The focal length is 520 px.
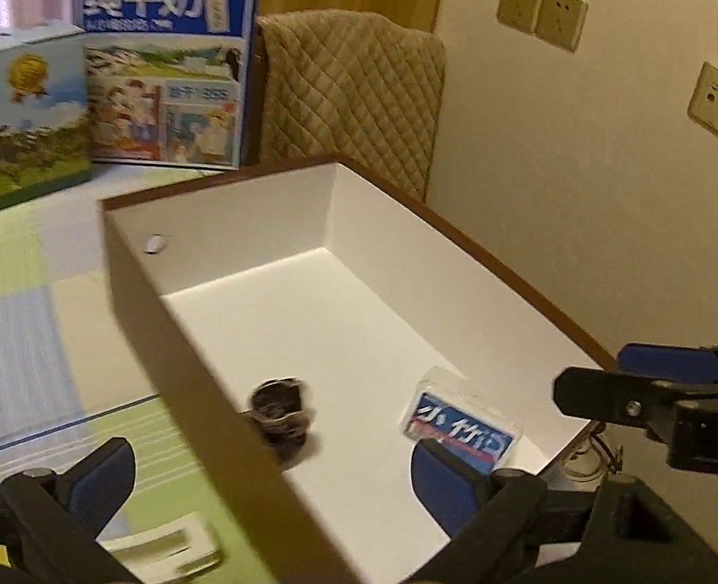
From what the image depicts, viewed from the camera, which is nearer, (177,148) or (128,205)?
(128,205)

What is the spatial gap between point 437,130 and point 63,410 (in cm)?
86.4

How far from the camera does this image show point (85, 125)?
526 mm

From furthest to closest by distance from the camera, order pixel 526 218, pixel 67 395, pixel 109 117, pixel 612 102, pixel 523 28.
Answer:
pixel 526 218
pixel 523 28
pixel 612 102
pixel 109 117
pixel 67 395

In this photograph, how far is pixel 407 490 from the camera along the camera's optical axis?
0.353 m

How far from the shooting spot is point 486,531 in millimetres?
76

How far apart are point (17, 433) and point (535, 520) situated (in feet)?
1.184

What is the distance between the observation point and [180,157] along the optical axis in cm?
62.7

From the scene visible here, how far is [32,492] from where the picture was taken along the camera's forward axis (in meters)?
0.075

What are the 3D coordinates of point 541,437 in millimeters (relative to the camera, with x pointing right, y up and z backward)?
(151, -114, -393)

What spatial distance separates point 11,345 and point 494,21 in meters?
0.874

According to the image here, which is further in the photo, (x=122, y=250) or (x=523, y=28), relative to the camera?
(x=523, y=28)

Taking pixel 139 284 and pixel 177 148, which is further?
pixel 177 148

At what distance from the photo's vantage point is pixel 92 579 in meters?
0.055

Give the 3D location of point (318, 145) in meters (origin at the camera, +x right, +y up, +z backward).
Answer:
(-0.061, 0.233, -0.808)

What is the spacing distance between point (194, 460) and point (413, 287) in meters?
0.244

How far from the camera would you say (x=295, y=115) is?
0.763 metres

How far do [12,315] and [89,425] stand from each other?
0.149 m

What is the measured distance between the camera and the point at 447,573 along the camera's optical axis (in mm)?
65

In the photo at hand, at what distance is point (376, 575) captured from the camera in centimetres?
29.8

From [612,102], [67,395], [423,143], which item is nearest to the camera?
[67,395]

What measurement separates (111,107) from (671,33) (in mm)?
779

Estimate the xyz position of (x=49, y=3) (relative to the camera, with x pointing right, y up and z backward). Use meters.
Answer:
(-0.765, 0.775, -1.031)
